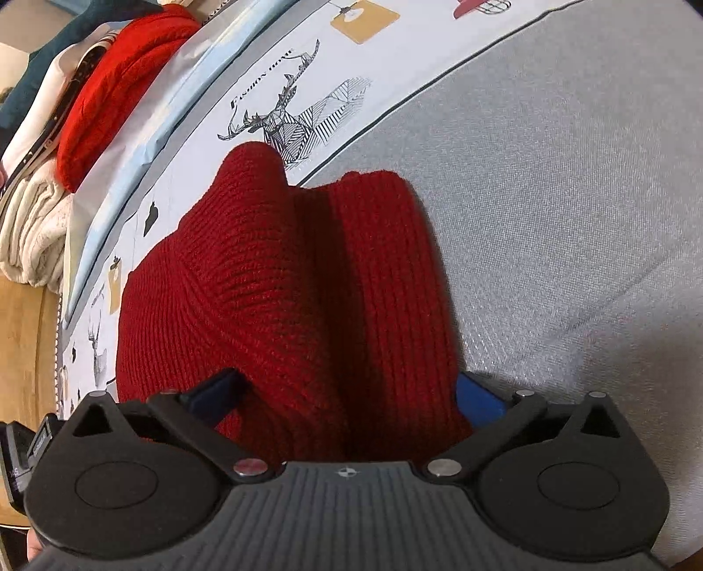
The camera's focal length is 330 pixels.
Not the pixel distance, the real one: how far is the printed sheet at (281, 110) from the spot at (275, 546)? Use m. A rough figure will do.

0.39 meters

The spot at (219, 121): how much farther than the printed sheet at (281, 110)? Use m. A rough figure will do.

0.09 meters

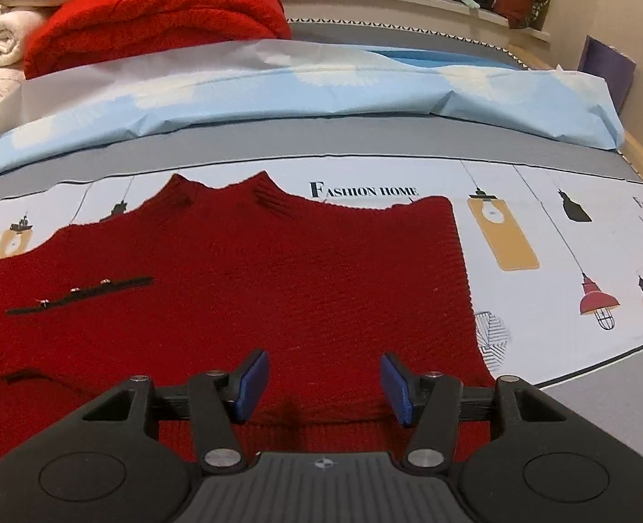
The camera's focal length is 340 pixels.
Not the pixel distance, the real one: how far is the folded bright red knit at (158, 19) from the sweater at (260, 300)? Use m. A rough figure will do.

0.56 meters

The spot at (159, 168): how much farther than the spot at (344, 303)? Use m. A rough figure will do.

0.15 meters

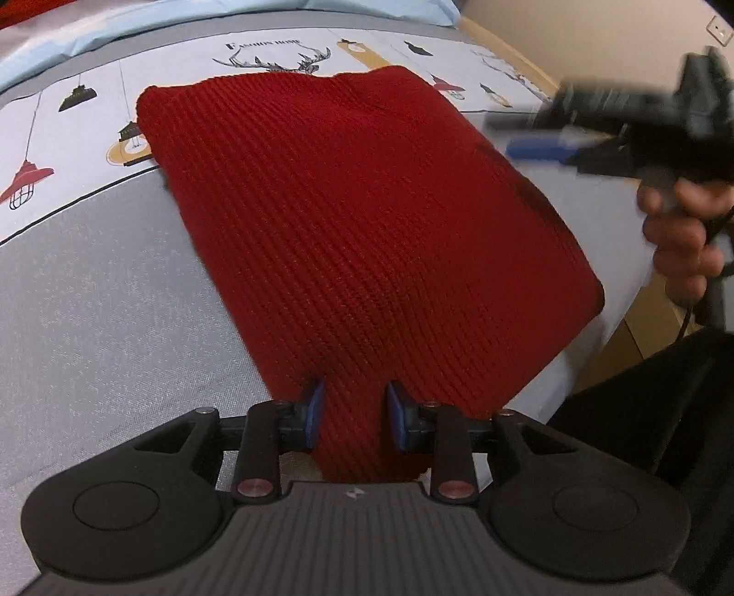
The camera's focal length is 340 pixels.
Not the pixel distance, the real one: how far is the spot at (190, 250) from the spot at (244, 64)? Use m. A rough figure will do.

0.32 meters

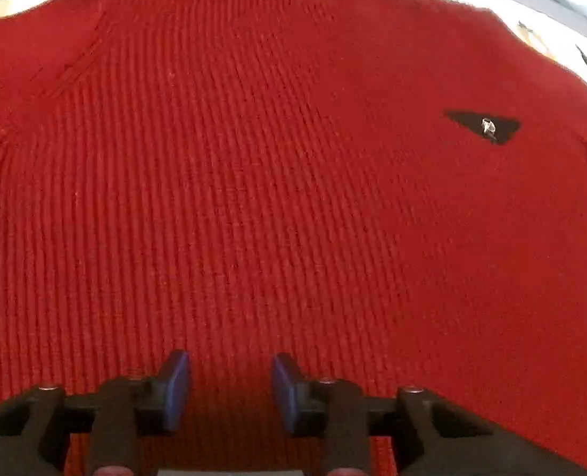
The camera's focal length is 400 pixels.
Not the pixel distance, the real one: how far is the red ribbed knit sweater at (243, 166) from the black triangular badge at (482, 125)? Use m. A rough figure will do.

0.17 meters

